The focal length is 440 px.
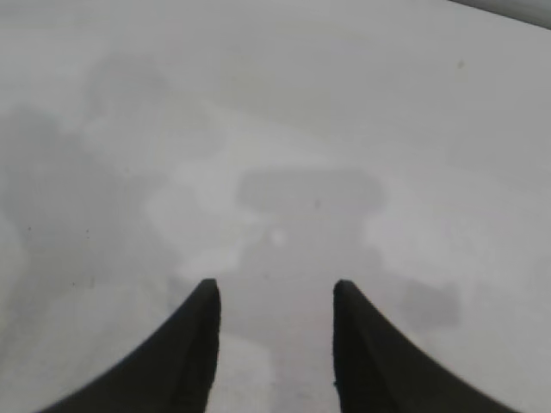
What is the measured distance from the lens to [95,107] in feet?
0.962

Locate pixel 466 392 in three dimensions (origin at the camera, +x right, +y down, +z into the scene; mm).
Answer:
(30, 31, 72)

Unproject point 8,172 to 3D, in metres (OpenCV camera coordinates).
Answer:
(-0.177, -0.016, 0.292)

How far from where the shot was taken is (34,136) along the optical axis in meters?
0.294

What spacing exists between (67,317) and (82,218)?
0.204 ft

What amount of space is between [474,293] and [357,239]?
0.075 metres

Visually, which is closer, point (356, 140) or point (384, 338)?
point (384, 338)

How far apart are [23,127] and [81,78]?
50 millimetres

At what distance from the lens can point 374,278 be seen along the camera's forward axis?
26.9cm

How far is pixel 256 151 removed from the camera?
0.282 metres

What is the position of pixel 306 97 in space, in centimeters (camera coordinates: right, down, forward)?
(1.8, -6.4, 28.4)

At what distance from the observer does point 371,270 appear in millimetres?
270

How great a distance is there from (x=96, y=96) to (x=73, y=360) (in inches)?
6.66

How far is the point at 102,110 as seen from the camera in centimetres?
29.3

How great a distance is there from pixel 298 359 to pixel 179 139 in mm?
156

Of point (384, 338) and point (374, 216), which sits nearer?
point (384, 338)

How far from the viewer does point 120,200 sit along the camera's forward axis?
0.285 m

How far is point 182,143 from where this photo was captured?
286mm

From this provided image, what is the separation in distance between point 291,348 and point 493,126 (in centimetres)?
18.4

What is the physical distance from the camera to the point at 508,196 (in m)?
0.269
